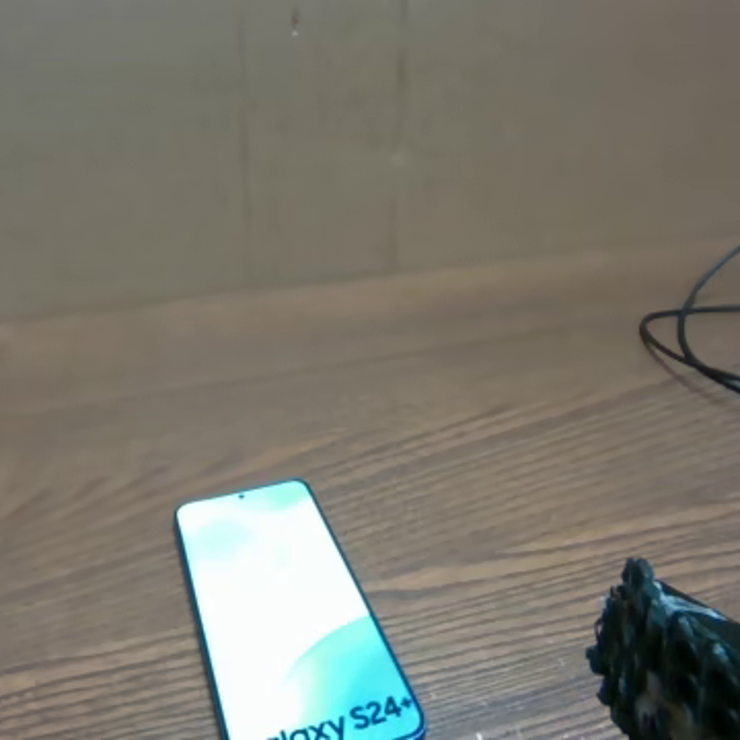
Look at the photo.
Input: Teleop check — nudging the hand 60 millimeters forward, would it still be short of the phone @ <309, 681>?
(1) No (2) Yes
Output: (2)
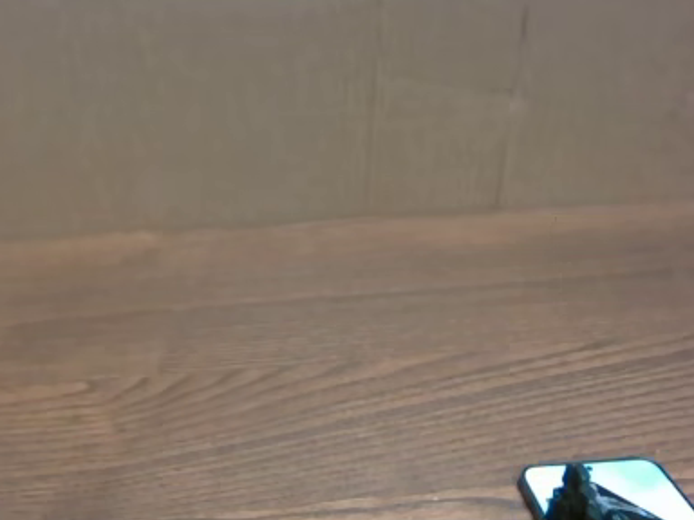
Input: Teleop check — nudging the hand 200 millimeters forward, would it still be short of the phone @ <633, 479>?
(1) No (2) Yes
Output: (1)
